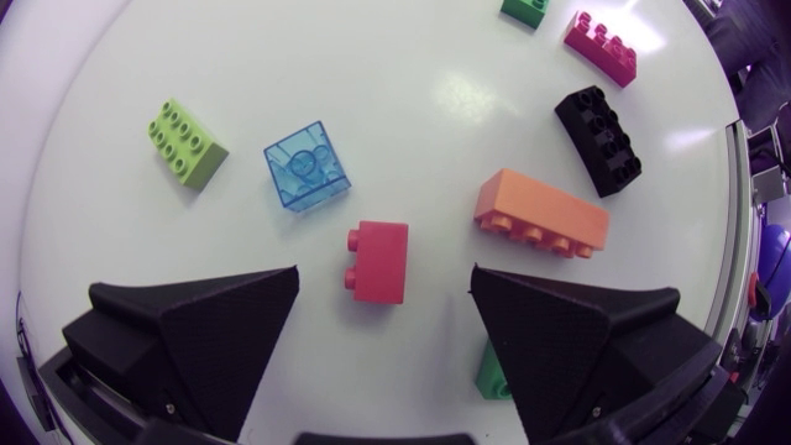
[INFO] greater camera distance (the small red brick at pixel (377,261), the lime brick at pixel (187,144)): the lime brick
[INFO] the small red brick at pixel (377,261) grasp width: 1.9 centimeters
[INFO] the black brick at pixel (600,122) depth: 12.3 centimeters
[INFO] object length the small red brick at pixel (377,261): 3.1 centimeters
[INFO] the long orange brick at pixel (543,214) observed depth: 10.4 centimeters
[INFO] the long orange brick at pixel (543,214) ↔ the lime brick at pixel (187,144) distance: 18.7 centimeters
